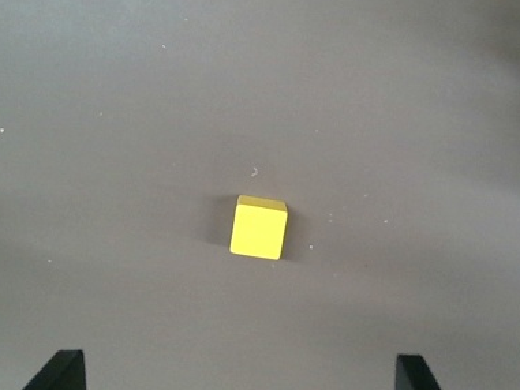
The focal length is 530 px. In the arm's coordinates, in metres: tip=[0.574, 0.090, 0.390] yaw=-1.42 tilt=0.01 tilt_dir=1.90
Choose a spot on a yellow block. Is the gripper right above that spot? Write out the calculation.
Yellow block: at (260, 217)
Spot straight below the gripper: (271, 187)
Error right in the image ≈ -0.010 m
Error up in the image ≈ -0.021 m
Image right, in the arm's axes = (cos(yaw), sin(yaw)) = (cos(-1.42), sin(-1.42)) = (0.150, -0.989)
Image up, in the arm's axes = (-sin(yaw), cos(yaw)) = (0.989, 0.150)
Move = error right · image right + error up · image up = -0.010 · (0.150, -0.989) + (-0.021) · (0.989, 0.150) = (-0.022, 0.007) m
New position = tip + move = (0.574, 0.090) + (-0.022, 0.007) = (0.552, 0.097) m
Distance to move = √((-0.022)² + 0.007²) = 0.023 m
Lined up (within 0.02 m)? 0.023 ≥ 0.02, so no
